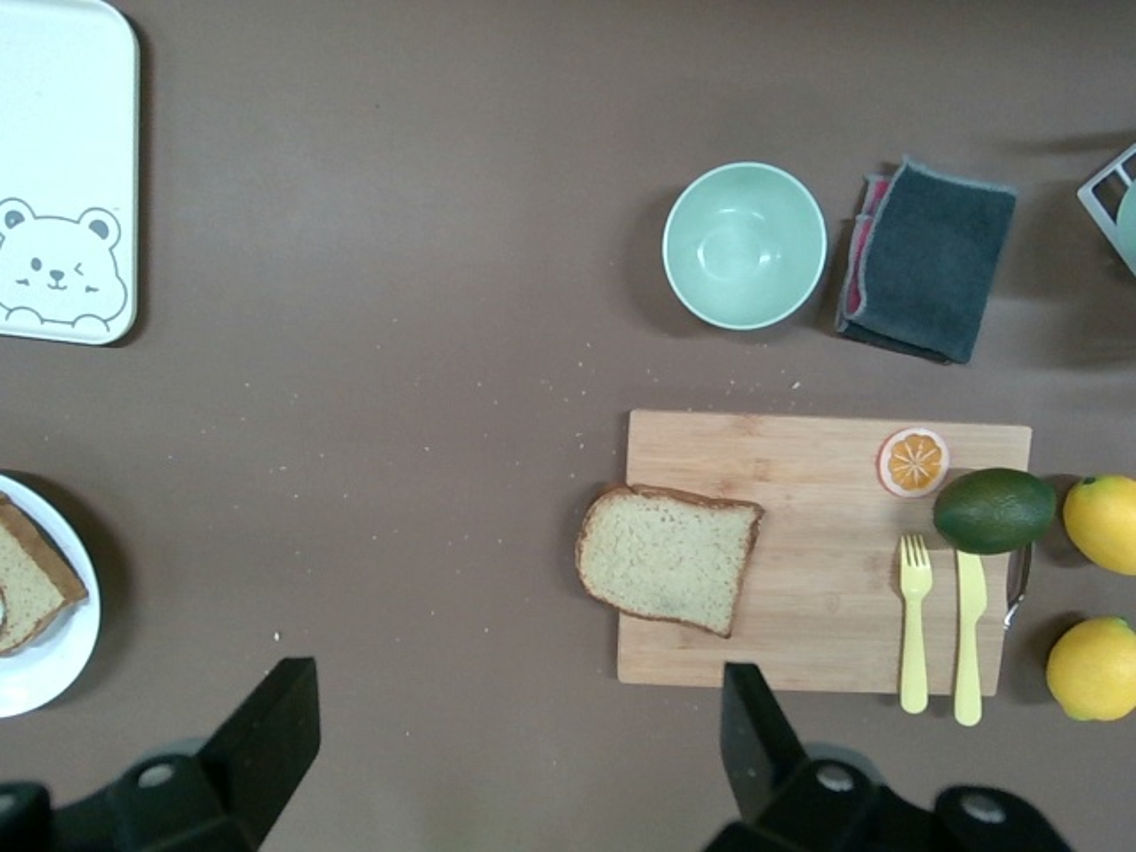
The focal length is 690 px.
Suppose a camera move to centre the plate near (38, 673) is too small. Which side of centre will the plate near (38, 673) still be on, left or right? Left
Someone directly in front of the camera, looking back at it, wants to face the cutting board near (819, 622). Should they turn left or right? Left
